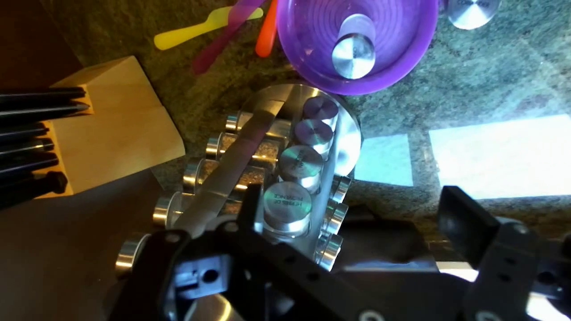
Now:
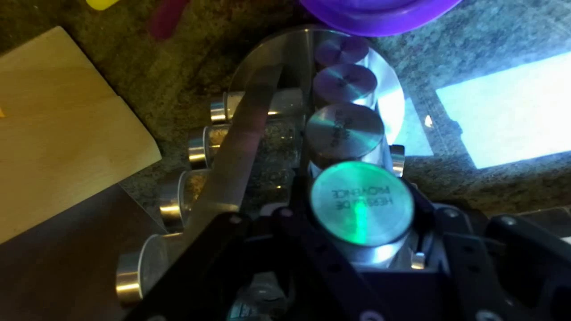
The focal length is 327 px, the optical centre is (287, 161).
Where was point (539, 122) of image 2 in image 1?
[465, 171]
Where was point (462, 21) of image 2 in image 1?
[404, 92]
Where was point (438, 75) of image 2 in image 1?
[388, 125]
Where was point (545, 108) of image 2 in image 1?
[468, 160]
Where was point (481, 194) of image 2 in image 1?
[424, 220]
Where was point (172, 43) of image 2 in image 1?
[206, 76]
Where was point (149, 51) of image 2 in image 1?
[189, 79]
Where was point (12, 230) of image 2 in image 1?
[88, 185]
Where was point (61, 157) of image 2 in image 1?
[121, 144]
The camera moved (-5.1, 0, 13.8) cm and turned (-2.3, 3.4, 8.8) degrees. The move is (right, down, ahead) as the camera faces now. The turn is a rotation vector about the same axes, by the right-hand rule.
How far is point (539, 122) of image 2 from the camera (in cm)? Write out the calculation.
Same point in image 1: (465, 171)
Lens distortion: small
With the camera's turn undone = (465, 171) rotated by (2.3, -3.4, -8.8) degrees = (439, 133)
Shift in x = 439 − 539 = -100 px
Pixels from centre = 439 − 287 = 152 px
Depth = (focal length × move right − pixels from centre × move ahead) / shift = (327 × (-5.1) − 152 × 13.8) / (-100) = (-1667.7 − 2097.6) / (-100) = -3765.3 / (-100) = 37.7 cm
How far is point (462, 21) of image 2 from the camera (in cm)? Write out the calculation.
Same point in image 1: (404, 92)
Lens distortion: small
With the camera's turn undone = (404, 92) rotated by (2.3, -3.4, -8.8) degrees = (371, 64)
Shift in x = 371 − 462 = -91 px
Pixels from centre = 371 − 287 = 84 px
Depth = (focal length × move right − pixels from centre × move ahead) / shift = (327 × (-5.1) − 84 × 13.8) / (-91) = (-1667.7 − 1159.2) / (-91) = -2826.9 / (-91) = 31.1 cm
